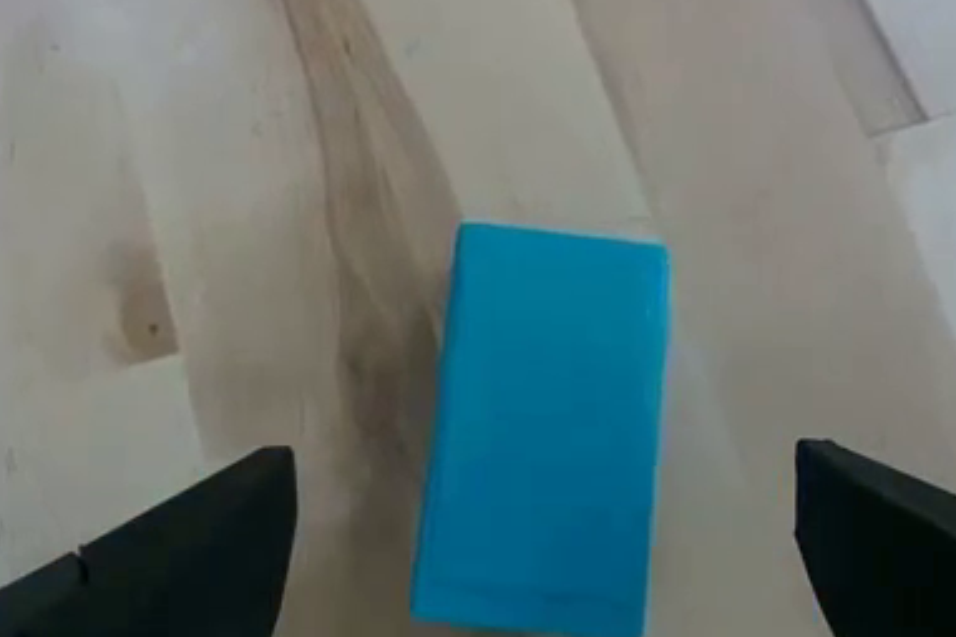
### Would you say the light blue block is wider than 2 centimetres?
yes

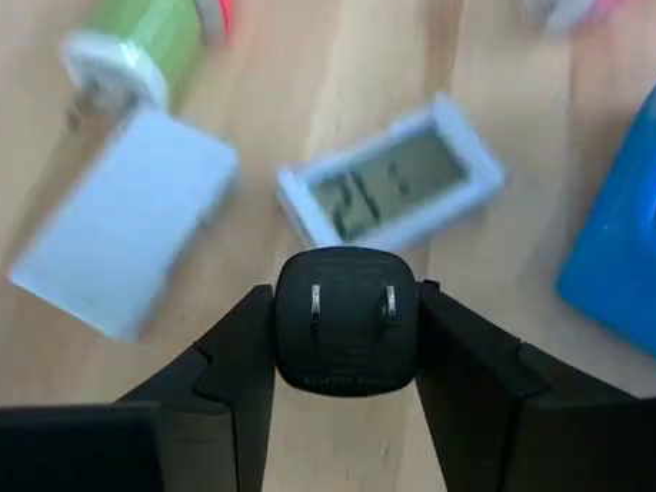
### Would you say the small white display is wider than 7 centimetres?
no

